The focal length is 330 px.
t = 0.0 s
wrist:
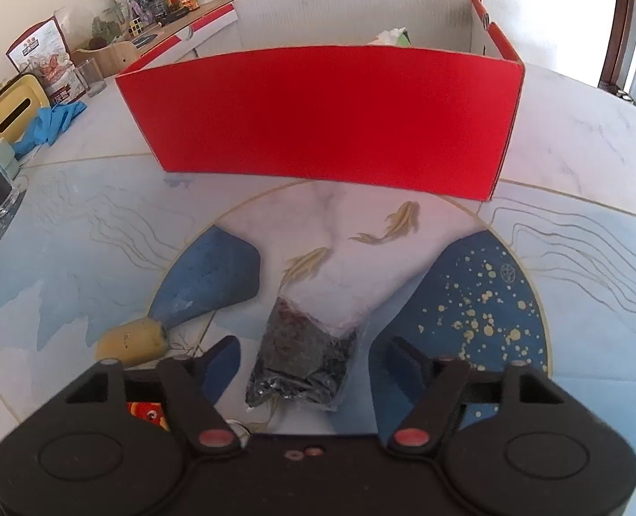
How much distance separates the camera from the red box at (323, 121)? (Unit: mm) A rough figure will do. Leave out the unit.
195
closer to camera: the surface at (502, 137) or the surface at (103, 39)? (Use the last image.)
surface at (502, 137)
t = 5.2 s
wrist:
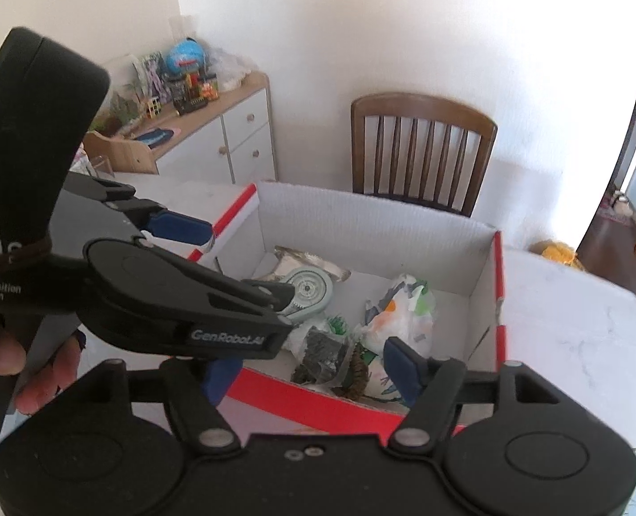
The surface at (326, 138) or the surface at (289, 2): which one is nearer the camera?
surface at (289, 2)
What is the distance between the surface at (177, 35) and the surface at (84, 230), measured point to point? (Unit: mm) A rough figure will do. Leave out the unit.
1260
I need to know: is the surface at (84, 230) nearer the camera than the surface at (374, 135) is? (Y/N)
Y
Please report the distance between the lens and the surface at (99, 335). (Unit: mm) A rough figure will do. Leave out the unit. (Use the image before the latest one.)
195
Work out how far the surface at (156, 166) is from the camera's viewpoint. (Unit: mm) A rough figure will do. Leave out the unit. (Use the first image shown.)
298
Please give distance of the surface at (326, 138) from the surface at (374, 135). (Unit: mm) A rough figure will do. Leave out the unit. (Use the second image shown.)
208
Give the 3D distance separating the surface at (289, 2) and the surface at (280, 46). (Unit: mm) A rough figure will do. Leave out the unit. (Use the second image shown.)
170
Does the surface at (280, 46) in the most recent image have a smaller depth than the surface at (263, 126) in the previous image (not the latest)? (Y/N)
N
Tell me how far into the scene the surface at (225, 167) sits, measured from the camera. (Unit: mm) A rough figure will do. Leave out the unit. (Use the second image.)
951
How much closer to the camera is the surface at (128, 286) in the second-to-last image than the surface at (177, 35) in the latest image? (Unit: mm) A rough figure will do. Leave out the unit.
734
